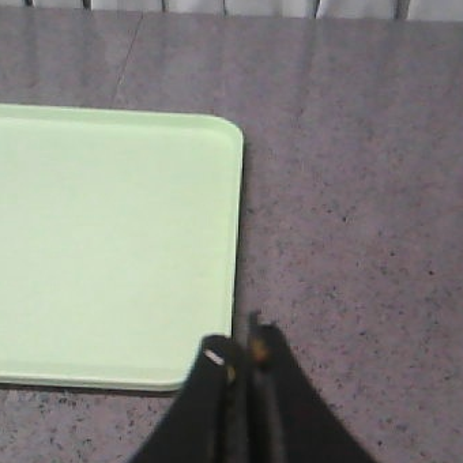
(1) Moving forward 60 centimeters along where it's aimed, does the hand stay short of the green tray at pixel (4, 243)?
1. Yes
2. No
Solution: 2.
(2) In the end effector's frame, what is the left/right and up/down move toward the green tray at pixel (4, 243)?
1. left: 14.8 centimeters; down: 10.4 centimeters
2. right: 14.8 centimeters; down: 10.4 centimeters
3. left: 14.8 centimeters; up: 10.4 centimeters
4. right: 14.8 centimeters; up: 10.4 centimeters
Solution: 1.
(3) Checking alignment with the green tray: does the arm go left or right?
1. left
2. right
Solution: 1.
